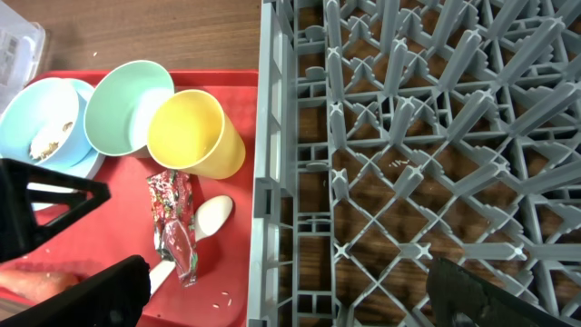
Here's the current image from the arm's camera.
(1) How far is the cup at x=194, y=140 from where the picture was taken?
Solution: Approximately 32 cm.
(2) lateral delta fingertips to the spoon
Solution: Left 8 cm.
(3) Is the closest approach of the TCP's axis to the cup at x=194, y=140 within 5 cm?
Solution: No.
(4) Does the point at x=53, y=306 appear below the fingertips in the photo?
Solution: Yes.
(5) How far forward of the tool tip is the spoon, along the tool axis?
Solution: Approximately 19 cm.
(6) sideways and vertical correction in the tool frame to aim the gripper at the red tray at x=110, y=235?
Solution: Left 21 cm, down 15 cm.
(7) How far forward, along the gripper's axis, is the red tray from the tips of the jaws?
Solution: Approximately 21 cm.
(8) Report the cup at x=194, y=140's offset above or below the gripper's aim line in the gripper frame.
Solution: Down 4 cm.
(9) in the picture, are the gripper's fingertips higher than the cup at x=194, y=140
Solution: No.
